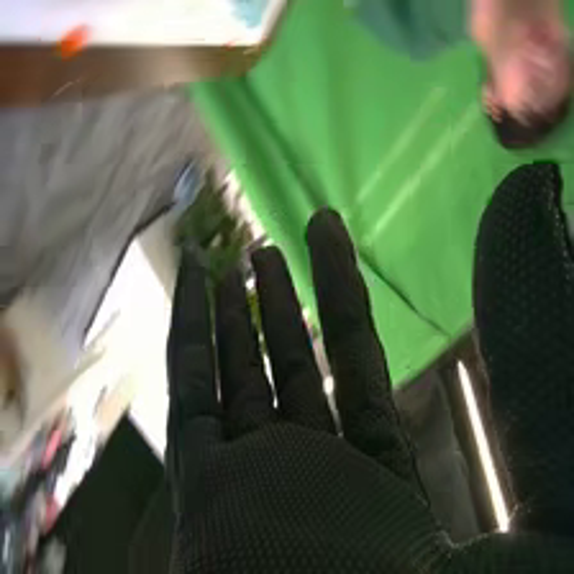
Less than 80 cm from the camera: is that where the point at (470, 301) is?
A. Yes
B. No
B.
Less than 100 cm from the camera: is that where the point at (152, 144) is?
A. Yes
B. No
B.
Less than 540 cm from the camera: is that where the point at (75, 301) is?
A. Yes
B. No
A.
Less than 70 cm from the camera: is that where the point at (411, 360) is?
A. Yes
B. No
B.
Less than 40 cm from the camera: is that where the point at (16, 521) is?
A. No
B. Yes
A.
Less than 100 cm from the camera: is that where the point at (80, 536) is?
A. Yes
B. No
A.
